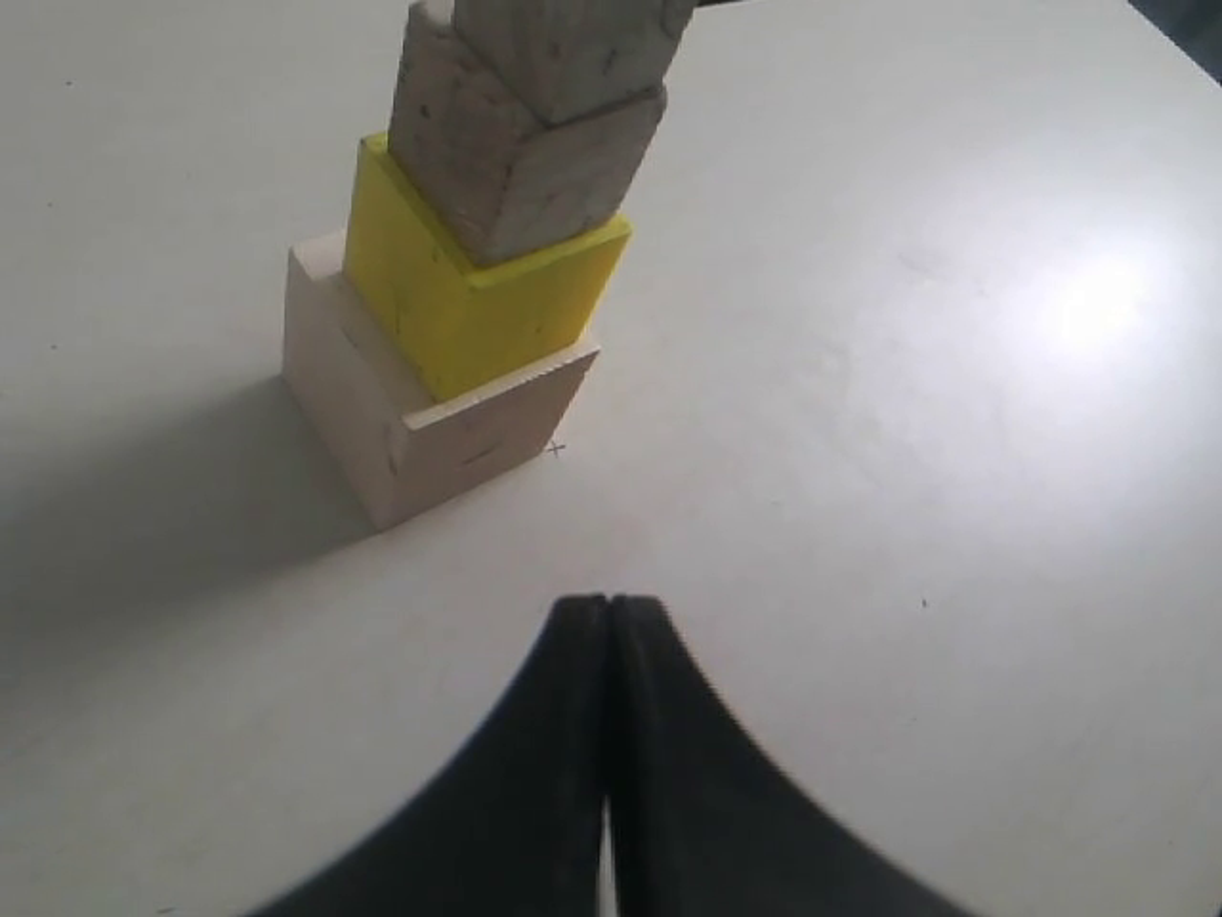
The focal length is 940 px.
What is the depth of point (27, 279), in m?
0.372
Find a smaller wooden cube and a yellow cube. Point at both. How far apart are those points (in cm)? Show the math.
Smaller wooden cube: pixel (409, 449), depth ≈ 30.5 cm
Yellow cube: pixel (468, 323), depth ≈ 27.0 cm
Difference in the image plane ≈ 4.5 cm
Depth difference = 30.5 - 27.0 = 3.5 cm
Straight-line distance = sqrt(difference in the image plane^2 + depth difference^2) = sqrt(4.5^2 + 3.5^2) = 5.7 cm
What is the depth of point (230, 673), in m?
0.320
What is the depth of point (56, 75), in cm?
42.8
